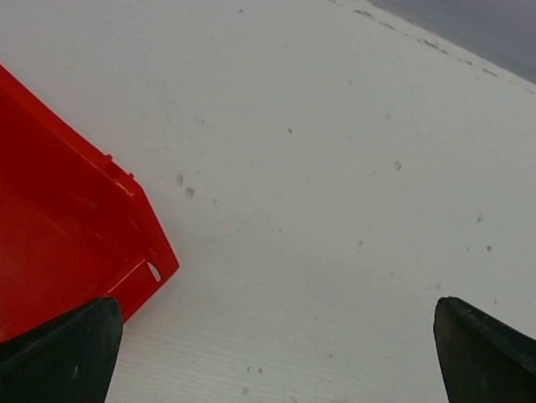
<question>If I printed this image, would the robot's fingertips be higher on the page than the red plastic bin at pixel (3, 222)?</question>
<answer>No</answer>
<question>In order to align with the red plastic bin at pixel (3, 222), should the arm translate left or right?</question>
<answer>Left</answer>
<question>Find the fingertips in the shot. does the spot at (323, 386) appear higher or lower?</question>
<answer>Lower</answer>
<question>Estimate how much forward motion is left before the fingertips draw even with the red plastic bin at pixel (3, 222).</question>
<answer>135 mm</answer>
